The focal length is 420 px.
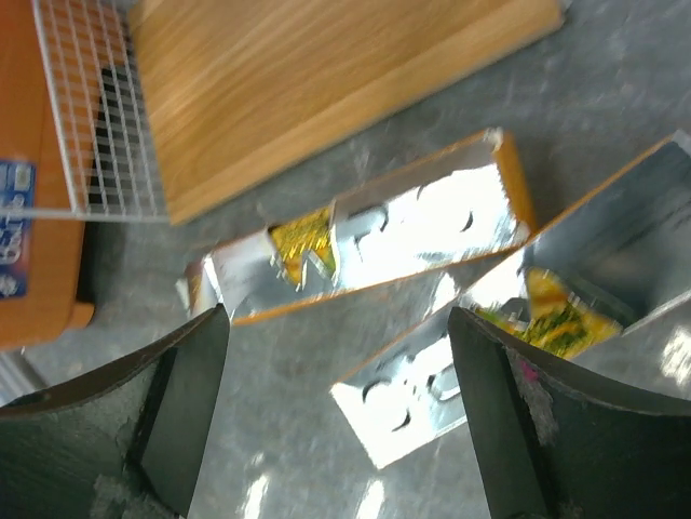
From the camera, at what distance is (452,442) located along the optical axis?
23.2 cm

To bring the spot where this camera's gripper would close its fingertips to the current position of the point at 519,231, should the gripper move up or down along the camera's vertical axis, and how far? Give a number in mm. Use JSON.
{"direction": "up", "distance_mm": 32}

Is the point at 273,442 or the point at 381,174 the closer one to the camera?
the point at 381,174

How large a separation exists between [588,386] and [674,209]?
0.317 ft

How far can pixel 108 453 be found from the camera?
7.3 centimetres

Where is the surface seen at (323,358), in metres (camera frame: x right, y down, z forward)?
(-0.013, 0.064, 0.278)

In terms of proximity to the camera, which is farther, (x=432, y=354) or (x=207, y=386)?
(x=432, y=354)

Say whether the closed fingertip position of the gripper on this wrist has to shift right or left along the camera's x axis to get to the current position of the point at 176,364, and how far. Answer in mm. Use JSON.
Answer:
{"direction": "left", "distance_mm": 39}

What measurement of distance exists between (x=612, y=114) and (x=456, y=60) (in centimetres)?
7.4

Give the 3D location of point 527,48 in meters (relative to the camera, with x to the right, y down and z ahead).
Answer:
(0.087, -0.100, 0.197)

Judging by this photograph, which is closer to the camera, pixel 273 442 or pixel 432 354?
pixel 432 354

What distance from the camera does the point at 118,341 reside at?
42.0cm

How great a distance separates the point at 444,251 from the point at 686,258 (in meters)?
0.083

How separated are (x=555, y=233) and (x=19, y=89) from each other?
1.246 feet

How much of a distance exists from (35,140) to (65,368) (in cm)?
28.4

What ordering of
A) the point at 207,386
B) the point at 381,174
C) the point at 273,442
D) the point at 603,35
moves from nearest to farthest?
the point at 207,386 → the point at 603,35 → the point at 381,174 → the point at 273,442

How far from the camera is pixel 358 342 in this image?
0.261 meters

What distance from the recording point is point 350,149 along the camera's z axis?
0.255 meters

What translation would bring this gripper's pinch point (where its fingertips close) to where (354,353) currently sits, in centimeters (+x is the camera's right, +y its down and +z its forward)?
(0.9, 3.7, 11.5)

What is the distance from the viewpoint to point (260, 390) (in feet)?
1.024

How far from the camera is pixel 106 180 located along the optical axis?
1.347 feet

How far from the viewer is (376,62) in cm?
22.8

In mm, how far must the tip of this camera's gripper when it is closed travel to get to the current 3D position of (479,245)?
70

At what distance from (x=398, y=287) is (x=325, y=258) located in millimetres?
49

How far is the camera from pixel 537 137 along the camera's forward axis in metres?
0.198

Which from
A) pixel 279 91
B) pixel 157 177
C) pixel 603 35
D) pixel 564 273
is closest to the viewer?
pixel 564 273

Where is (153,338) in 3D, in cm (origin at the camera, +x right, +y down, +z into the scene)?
(-17.4, 7.2, 38.5)
